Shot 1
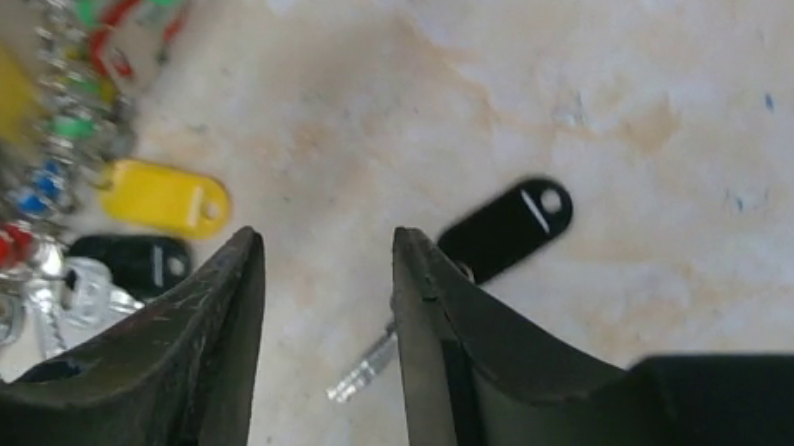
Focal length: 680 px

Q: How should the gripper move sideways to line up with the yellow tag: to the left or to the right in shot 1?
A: Left.
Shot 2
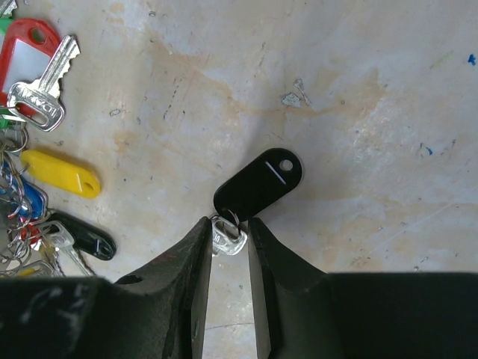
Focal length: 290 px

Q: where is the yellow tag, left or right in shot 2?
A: Left.
